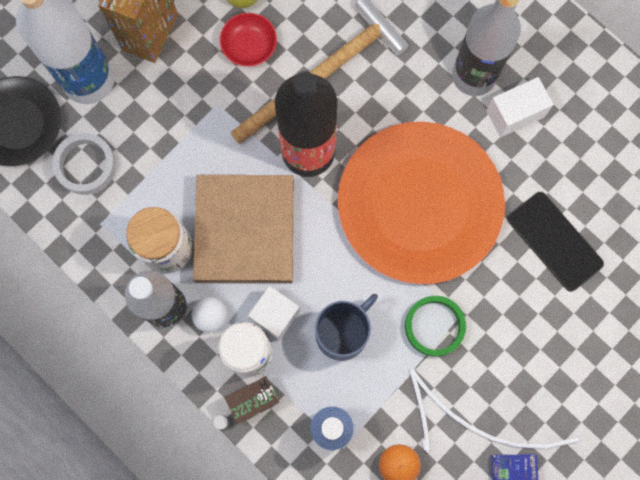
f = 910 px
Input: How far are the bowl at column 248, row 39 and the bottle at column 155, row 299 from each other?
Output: 0.51 m
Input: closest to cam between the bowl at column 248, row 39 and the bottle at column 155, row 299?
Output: the bottle
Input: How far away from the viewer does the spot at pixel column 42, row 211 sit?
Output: 1.48 m
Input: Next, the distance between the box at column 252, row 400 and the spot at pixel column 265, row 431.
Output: 0.07 m
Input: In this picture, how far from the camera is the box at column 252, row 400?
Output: 1.37 m
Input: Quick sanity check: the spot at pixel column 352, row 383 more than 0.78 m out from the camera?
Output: yes
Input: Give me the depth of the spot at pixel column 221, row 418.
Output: 1.39 m
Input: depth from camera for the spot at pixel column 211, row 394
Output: 1.42 m
